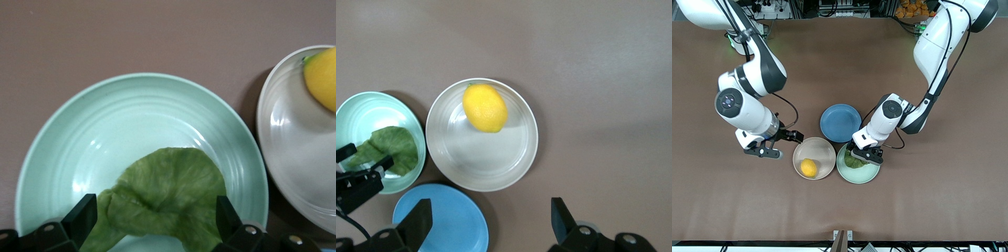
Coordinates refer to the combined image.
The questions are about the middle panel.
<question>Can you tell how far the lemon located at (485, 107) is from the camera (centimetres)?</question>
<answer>about 30.2 cm</answer>
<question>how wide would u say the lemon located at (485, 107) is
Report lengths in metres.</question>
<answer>about 0.069 m</answer>
